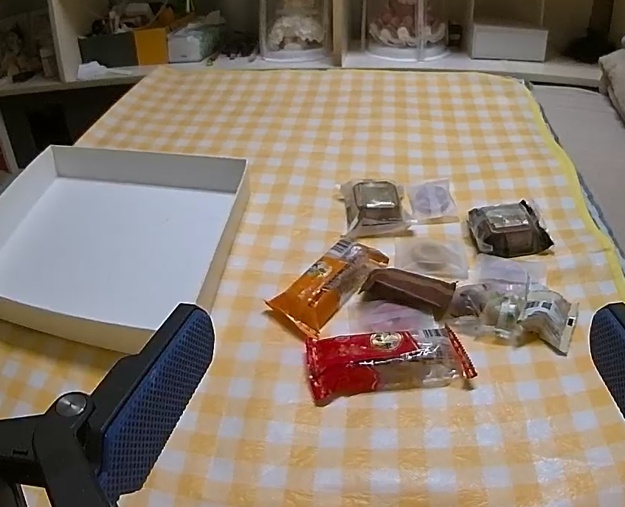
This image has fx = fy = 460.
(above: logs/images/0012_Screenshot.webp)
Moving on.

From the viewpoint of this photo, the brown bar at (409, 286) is 17.0 in away.
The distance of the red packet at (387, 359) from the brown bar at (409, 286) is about 4.0 in.
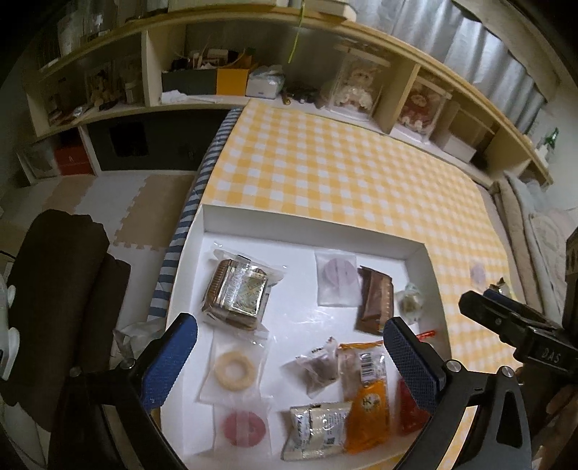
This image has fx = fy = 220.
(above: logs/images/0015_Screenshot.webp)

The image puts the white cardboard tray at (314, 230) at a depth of 10.7 in.
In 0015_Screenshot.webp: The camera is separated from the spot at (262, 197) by 12.5 in.
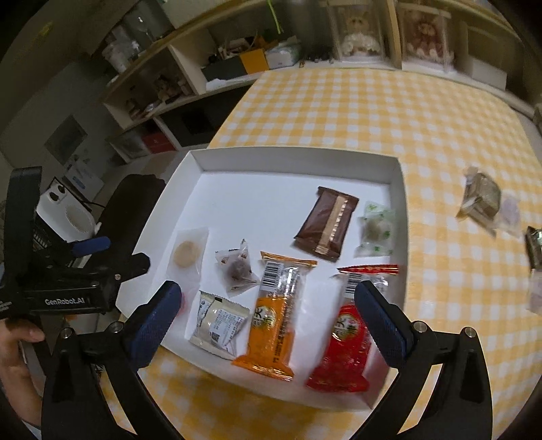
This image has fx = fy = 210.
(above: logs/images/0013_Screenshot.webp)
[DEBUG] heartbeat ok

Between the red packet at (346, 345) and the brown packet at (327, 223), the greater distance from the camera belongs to the brown packet.
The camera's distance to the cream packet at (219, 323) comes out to 7.7 in.
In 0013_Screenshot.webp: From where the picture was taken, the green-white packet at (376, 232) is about 8.0 in away.
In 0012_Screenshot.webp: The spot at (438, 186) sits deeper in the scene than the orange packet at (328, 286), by 5.2 in.
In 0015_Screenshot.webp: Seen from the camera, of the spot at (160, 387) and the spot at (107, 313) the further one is the spot at (107, 313).
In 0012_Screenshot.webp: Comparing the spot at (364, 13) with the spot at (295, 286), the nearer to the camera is the spot at (295, 286).
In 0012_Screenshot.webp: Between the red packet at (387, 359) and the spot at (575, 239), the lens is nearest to the red packet at (387, 359).
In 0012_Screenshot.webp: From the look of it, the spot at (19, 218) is 20.7 in from the camera.
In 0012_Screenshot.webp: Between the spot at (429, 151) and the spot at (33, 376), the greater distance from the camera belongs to the spot at (429, 151).
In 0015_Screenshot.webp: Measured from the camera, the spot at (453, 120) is 21.7 in away.
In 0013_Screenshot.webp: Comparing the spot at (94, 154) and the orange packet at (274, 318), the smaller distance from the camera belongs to the orange packet at (274, 318).
